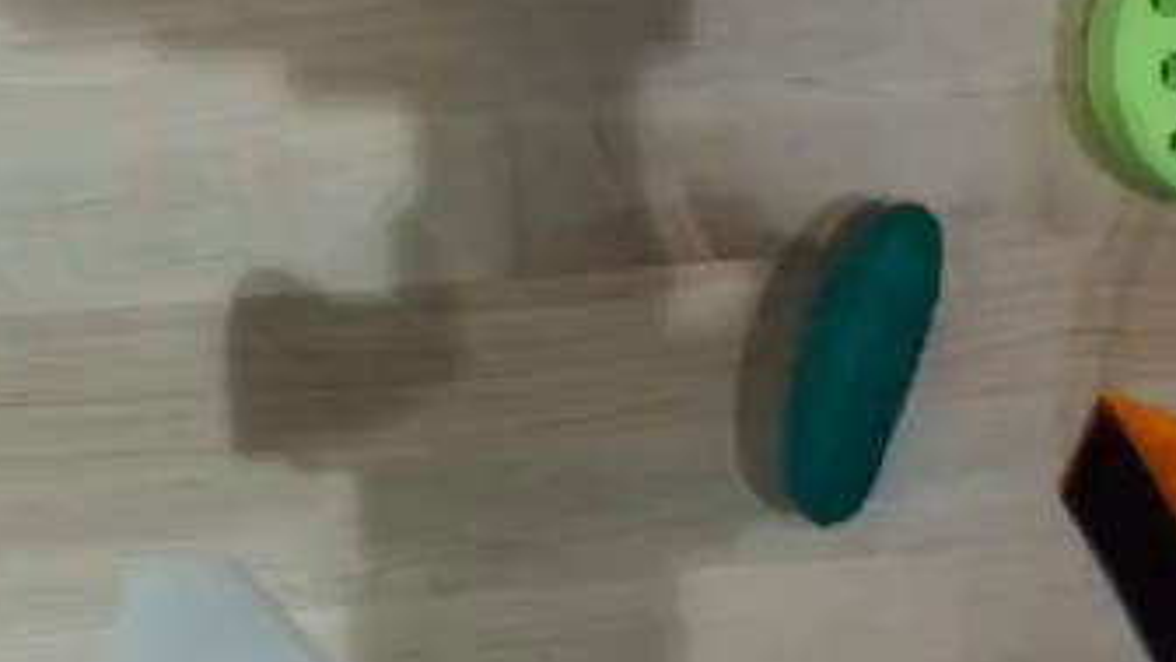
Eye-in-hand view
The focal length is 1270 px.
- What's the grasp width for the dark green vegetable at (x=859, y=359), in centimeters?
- Approximately 3.2 cm
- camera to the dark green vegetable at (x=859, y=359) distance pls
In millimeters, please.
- Approximately 348 mm
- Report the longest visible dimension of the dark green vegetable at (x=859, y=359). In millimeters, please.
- Approximately 89 mm
